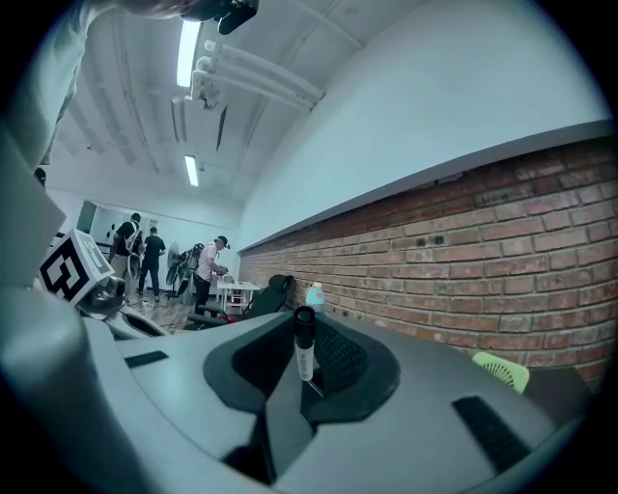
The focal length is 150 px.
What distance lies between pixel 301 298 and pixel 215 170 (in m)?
3.686

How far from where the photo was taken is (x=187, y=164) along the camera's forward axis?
2.306m

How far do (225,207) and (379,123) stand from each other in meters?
4.684

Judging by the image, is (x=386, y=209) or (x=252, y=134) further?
(x=252, y=134)

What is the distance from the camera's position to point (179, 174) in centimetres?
322.7

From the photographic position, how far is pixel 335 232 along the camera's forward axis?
0.961 metres

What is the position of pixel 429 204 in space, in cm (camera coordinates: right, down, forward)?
(50.2, -16.9, 49.3)

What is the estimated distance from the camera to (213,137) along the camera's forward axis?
5.622 ft

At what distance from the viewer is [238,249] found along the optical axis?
12.245 feet

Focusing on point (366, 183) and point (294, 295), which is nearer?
point (366, 183)

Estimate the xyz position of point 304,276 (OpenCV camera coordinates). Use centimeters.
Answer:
(-2.9, 26.2, 118.6)

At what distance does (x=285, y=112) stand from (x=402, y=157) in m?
2.096

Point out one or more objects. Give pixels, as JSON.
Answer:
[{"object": "marker", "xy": [303, 344]}]

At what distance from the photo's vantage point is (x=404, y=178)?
474 millimetres

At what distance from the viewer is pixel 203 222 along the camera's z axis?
12.502ft

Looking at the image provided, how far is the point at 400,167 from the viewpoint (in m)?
0.484

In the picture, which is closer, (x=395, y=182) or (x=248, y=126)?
(x=395, y=182)

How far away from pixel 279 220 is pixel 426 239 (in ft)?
4.145
